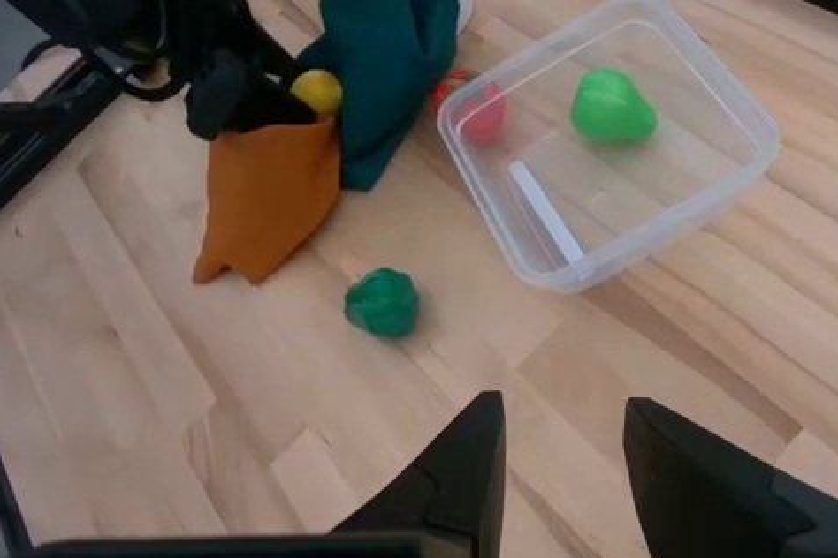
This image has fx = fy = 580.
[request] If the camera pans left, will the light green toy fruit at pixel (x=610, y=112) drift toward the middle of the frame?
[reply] No.
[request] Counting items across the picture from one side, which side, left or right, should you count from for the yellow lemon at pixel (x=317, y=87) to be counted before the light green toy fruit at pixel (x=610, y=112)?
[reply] Left.
